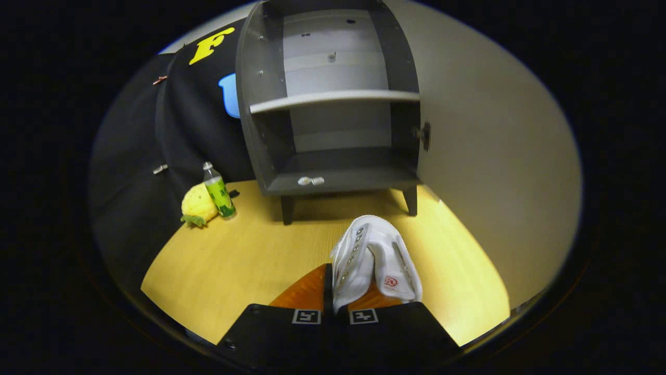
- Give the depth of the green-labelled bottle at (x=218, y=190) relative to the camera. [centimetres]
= 43.4
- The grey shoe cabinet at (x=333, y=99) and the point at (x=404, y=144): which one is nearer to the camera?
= grey shoe cabinet at (x=333, y=99)
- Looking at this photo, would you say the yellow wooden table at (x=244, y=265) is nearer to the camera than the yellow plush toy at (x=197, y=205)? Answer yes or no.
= Yes
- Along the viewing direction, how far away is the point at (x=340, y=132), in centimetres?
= 57.5
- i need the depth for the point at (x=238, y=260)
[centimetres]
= 32.5
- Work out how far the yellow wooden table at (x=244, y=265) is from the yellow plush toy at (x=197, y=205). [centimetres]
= 31.9
